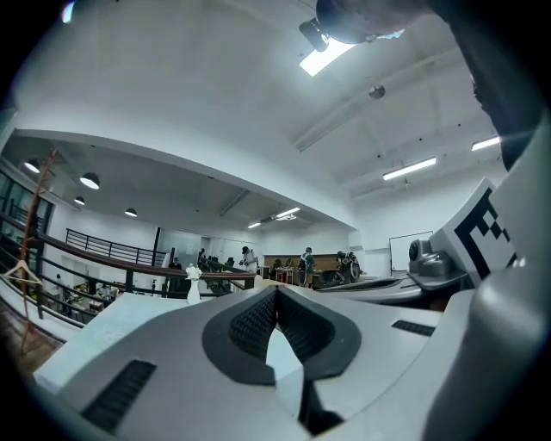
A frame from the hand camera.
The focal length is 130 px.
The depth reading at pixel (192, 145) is 1.25 metres.
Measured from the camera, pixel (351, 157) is 2.67 metres away.
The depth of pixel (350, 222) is 3.37 metres.
